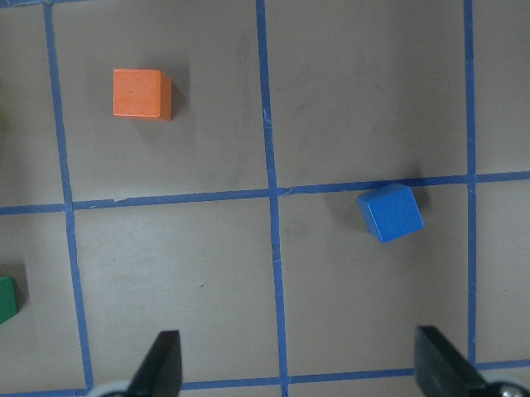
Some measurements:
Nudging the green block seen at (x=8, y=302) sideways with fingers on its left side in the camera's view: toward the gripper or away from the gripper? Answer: Toward the gripper
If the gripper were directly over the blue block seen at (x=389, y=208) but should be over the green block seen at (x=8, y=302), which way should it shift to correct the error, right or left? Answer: Left
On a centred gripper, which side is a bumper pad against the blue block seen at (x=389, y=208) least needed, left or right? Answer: Left
